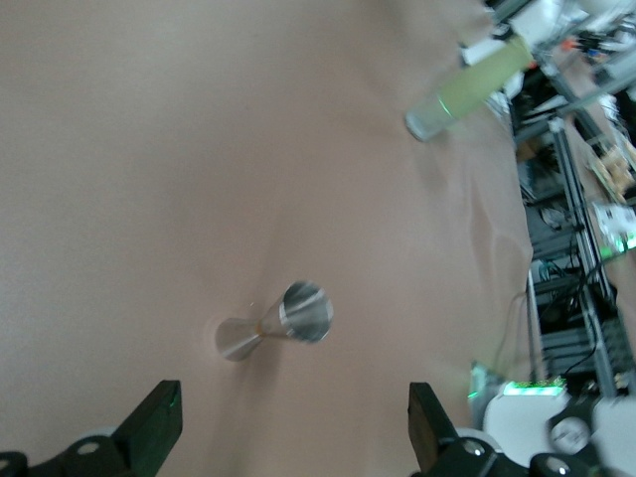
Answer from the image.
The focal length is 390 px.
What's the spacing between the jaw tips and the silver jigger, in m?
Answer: That's about 0.12 m.
